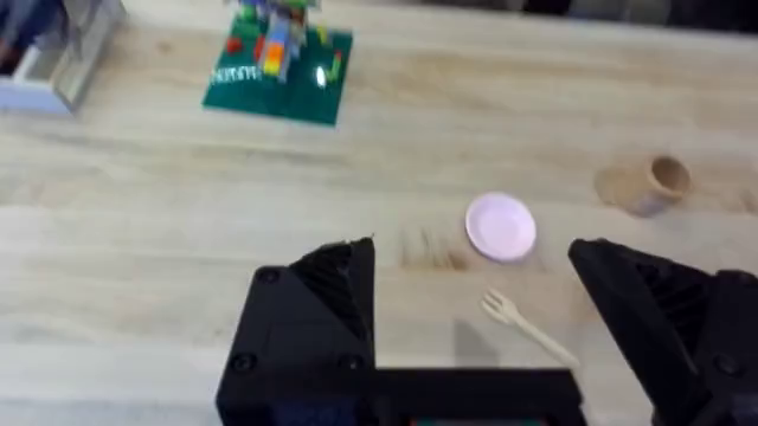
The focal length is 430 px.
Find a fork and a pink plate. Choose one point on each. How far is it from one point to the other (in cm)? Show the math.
Fork: pixel (499, 305), depth ≈ 45.1 cm
Pink plate: pixel (501, 226), depth ≈ 48.3 cm
Gap in the image plane ≈ 8.3 cm
Depth gap = 48.3 - 45.1 = 3.2 cm
Total distance = √(gap in the image plane² + depth gap²) = √(8.3² + 3.2²) = 8.9 cm
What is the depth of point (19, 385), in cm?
38.0
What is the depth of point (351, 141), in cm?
51.8
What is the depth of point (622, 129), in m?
0.564
